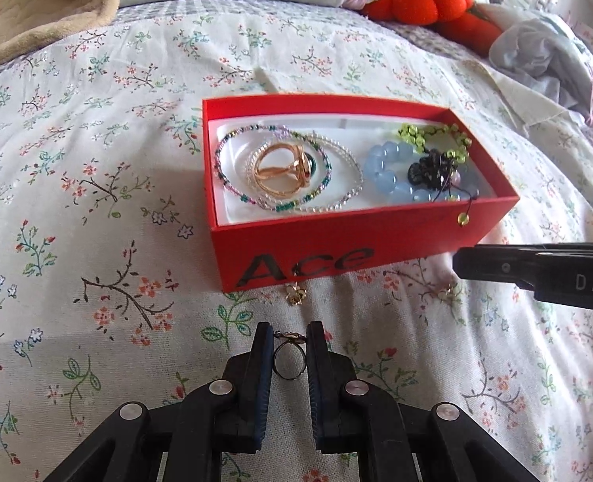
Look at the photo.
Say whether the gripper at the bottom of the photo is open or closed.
Nearly closed, holding a ring
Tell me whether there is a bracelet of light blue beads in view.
Yes, there is
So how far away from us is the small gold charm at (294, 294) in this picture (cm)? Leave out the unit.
14.9
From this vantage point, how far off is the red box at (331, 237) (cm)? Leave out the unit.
12.4
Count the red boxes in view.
One
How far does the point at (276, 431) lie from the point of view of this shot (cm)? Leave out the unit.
10.7
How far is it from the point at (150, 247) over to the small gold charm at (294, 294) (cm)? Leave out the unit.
8.4
